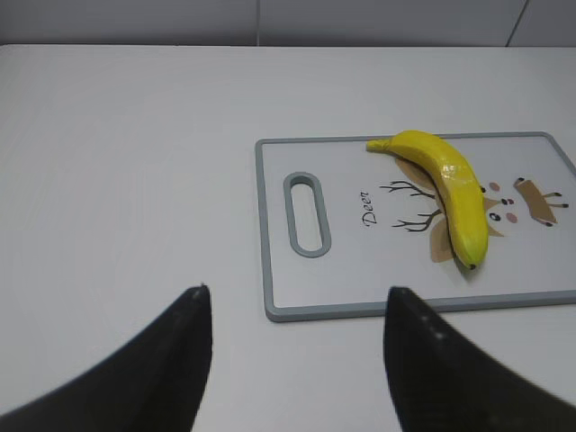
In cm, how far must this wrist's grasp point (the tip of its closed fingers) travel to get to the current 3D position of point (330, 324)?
26.9

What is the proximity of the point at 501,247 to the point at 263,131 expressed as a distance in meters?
0.292

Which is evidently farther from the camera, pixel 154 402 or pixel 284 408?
pixel 284 408

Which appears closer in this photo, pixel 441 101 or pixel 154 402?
pixel 154 402

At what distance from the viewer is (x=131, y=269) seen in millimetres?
406

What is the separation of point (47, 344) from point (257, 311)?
6.70 inches

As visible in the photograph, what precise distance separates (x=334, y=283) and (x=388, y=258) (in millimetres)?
59

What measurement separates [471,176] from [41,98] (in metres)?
0.527

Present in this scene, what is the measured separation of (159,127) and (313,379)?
350 mm

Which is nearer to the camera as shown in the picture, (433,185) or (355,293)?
(355,293)

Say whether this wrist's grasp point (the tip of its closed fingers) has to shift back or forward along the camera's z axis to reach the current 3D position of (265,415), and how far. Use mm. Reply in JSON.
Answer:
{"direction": "forward", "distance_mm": 209}

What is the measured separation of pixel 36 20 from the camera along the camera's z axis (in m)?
0.639

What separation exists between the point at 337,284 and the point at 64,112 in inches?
16.00

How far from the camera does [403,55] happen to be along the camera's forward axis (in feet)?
2.186

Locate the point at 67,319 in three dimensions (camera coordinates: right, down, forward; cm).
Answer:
(-18.7, 9.8, 37.3)

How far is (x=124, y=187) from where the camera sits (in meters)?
0.473

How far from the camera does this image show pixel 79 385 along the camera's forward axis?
7.3 cm

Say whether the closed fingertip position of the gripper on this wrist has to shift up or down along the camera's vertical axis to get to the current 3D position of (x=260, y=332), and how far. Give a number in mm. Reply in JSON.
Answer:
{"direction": "down", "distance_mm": 76}

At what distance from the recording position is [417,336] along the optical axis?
9.3 centimetres

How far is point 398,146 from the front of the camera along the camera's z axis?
1.619 feet

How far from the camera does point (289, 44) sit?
0.682 metres

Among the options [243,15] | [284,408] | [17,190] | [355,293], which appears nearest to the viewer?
[284,408]

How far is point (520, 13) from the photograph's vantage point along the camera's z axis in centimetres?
65.9

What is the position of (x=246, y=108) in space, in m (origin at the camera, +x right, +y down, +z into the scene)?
(-0.056, -0.122, 0.570)

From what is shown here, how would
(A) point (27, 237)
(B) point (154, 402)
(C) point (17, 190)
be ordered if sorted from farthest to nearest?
1. (C) point (17, 190)
2. (A) point (27, 237)
3. (B) point (154, 402)

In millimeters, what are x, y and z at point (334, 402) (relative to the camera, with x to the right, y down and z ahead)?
(34, 151, 336)

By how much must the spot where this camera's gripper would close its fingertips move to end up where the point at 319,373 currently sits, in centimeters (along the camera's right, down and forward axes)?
(2.1, 10.3, 22.9)
